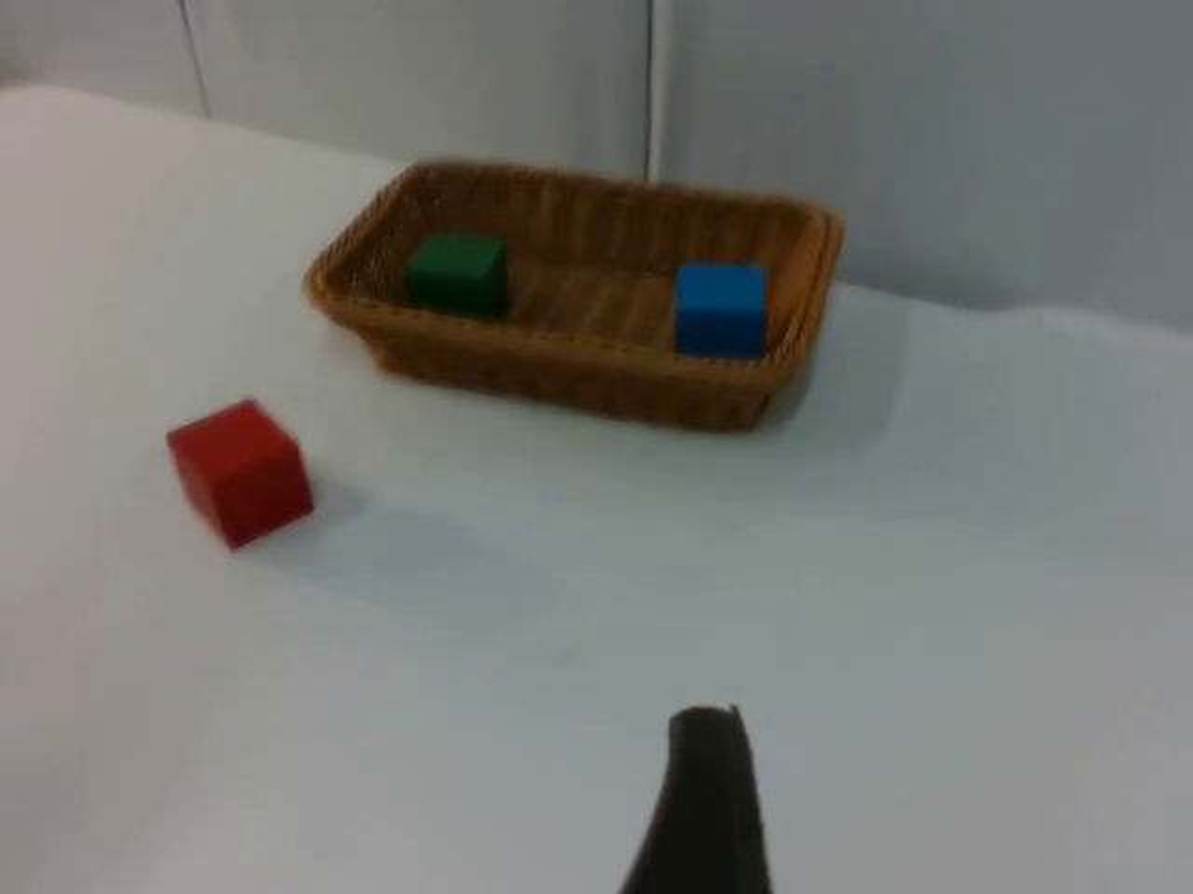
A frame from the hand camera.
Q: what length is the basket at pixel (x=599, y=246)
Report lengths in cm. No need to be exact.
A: Roughly 29 centimetres.
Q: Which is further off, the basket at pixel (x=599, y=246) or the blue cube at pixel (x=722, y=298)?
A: The farther one is the basket.
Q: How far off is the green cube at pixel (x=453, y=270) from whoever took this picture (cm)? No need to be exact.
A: The depth is 67 centimetres.
